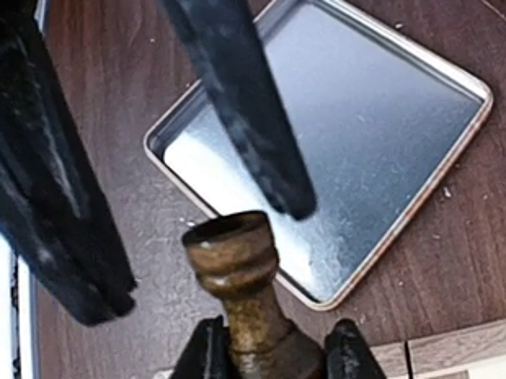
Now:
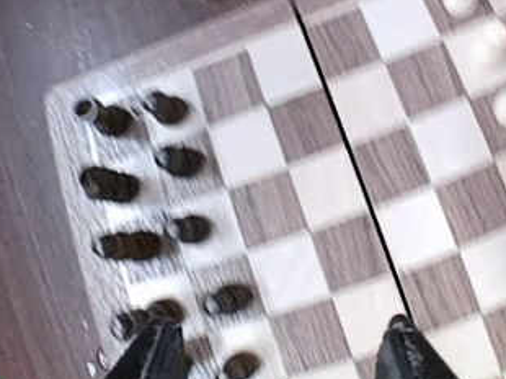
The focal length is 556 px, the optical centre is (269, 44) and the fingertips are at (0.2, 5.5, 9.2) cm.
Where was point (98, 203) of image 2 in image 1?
out of view
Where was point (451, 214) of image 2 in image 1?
out of view
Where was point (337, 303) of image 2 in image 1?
out of view
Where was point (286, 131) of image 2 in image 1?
out of view
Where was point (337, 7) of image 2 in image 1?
[447, 366]
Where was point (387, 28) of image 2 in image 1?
out of view
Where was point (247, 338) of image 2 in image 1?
out of view
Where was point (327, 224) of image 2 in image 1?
out of view
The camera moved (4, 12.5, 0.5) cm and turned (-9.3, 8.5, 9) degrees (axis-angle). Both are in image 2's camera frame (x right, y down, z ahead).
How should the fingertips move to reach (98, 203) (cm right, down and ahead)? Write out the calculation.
Match in image 1: out of view, so can't triangulate
Depth by eye ~ 25.7 cm
Right of the camera ~ -8.4 cm
Down from the camera ~ 7.8 cm
From the fingertips = (right, down, depth) - fingertips = (-8.4, 7.8, 25.7) - (0.2, 5.5, 9.2) = (-8.6, 2.3, 16.5) cm
Is that point where the fingertips would close? no
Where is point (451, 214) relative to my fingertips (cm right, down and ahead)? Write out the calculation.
Match in image 1: out of view, so can't triangulate
Depth by eye ~ 22.3 cm
Right of the camera ~ 7.8 cm
Down from the camera ~ 7.3 cm
From the fingertips = (right, down, depth) - fingertips = (7.8, 7.3, 22.3) - (0.2, 5.5, 9.2) = (7.6, 1.8, 13.1) cm
Is that point where the fingertips would close? no
